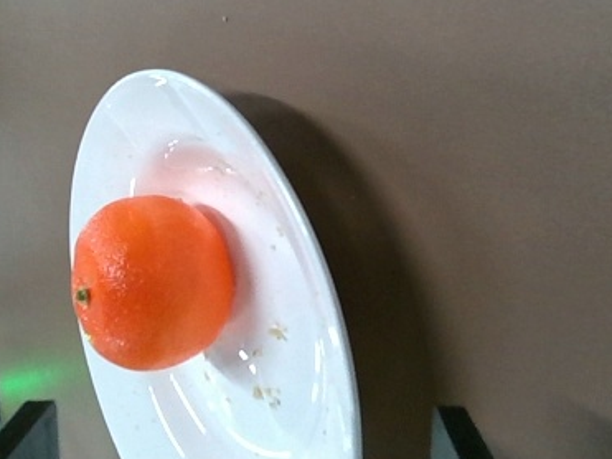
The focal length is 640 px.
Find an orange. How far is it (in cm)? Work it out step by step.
Pixel: (150, 266)
Edges: (152, 195), (152, 369)
Apparent size = 369 − 195 = 174 px
Physical size ≈ 6.8 cm
Depth = focal length × physical size ÷ apparent size = 640 × 6.8 ÷ 174 = 25.0 cm
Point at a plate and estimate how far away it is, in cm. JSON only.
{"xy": [240, 440], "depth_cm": 28.5}
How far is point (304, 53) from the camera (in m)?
0.230
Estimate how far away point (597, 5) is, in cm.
14.8
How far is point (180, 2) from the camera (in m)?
0.292
